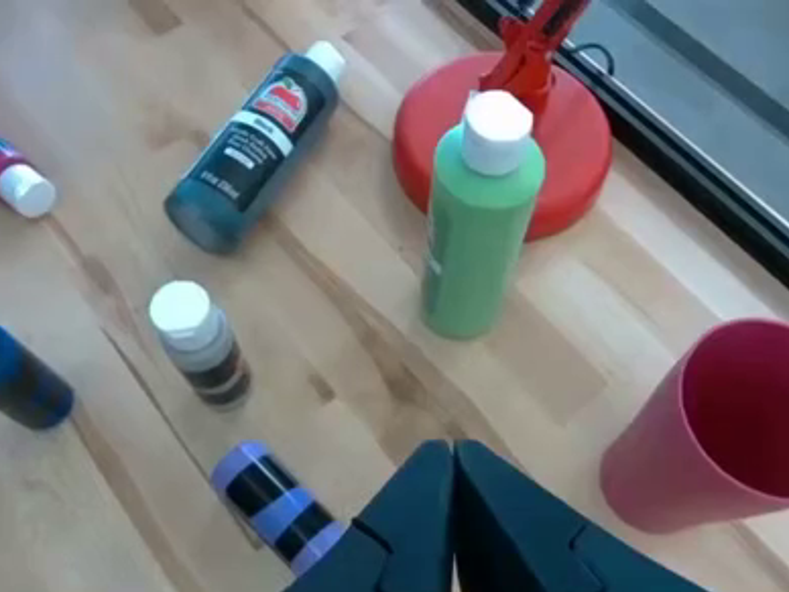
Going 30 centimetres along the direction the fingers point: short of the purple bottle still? nope
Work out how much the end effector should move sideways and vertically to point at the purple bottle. left 7.6 centimetres / down 12.5 centimetres
